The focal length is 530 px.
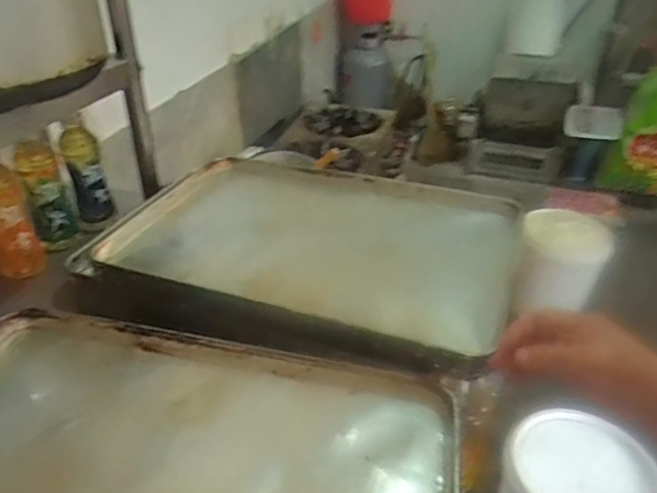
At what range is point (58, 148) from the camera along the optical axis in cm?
90.1

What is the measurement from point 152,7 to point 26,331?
1.490m

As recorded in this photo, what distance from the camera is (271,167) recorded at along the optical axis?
1028mm

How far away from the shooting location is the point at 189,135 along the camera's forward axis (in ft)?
5.394

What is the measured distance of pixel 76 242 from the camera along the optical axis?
0.973m

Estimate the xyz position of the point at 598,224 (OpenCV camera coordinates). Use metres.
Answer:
(0.971, -0.078, 1.891)

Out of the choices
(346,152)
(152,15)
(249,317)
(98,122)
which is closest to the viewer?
(249,317)

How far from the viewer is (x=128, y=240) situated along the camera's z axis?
843 millimetres

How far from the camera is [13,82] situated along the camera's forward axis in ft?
2.150

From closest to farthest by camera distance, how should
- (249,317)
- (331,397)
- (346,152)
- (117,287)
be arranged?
(331,397) < (249,317) < (117,287) < (346,152)

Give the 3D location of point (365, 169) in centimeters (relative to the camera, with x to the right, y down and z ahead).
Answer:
(16.1, -33.3, 227.0)

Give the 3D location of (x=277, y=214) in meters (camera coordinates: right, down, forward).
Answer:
(-0.084, -0.053, 0.867)

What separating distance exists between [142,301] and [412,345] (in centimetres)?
40.0

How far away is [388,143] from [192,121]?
0.832m

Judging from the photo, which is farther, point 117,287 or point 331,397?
point 117,287

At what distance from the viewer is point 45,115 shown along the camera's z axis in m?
0.879

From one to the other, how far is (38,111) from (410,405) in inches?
29.69

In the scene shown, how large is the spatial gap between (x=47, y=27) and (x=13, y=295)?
1.468 ft

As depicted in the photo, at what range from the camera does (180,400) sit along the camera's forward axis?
63.1 centimetres

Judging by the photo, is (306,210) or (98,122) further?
(98,122)

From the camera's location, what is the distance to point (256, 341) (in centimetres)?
71.6

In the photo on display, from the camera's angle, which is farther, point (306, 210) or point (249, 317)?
point (306, 210)

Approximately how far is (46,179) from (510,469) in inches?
39.34
